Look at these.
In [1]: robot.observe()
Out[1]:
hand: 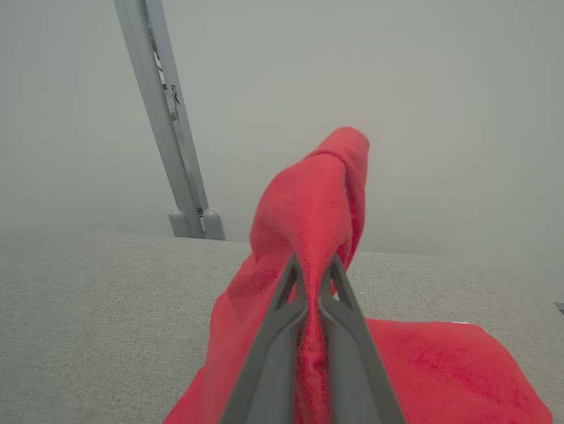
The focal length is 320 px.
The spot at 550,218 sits 0.533 m from the camera.
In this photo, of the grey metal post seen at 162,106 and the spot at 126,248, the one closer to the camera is the spot at 126,248.
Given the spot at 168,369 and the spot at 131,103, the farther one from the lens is the spot at 131,103.
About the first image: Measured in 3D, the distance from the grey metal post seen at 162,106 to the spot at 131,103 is 0.057 m.
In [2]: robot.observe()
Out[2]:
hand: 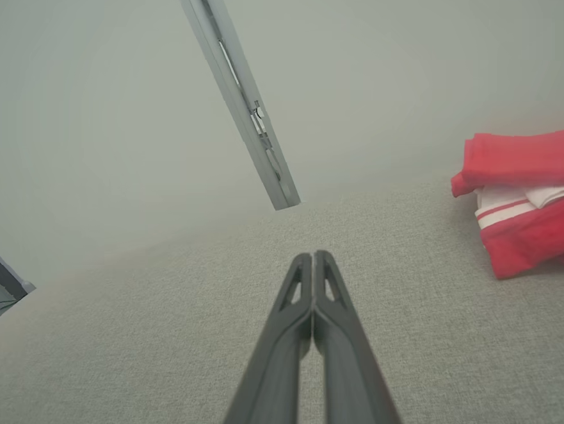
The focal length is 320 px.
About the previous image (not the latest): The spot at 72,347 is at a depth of 0.294 m.
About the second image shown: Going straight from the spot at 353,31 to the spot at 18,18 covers 0.620 m.
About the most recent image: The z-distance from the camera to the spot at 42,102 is 0.682 m.
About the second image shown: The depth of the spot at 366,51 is 0.519 m.
